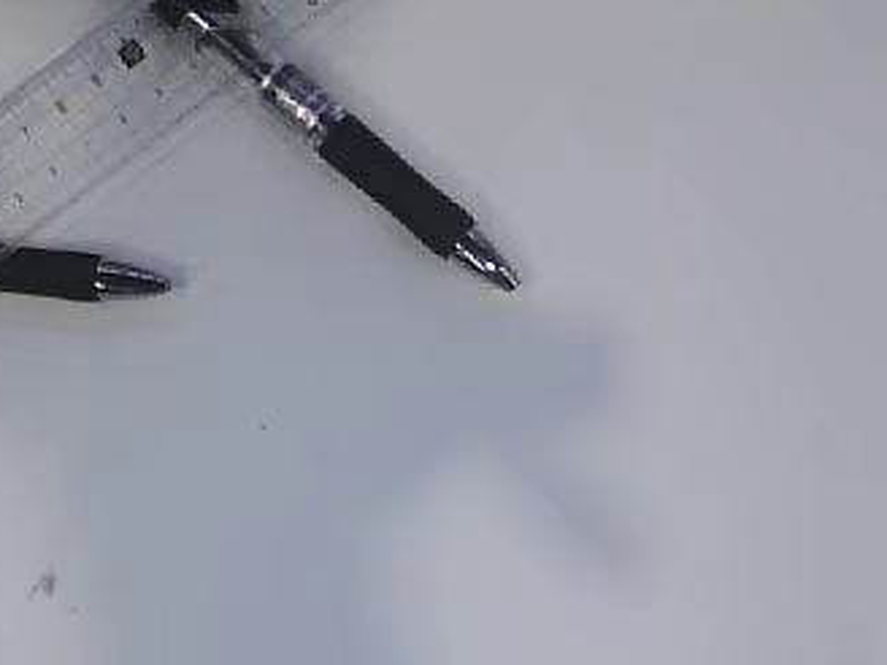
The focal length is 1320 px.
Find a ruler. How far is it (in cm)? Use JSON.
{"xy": [133, 79], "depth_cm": 30.1}
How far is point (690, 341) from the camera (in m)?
0.296
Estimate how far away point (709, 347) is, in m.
0.295
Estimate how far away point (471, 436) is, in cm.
30.2
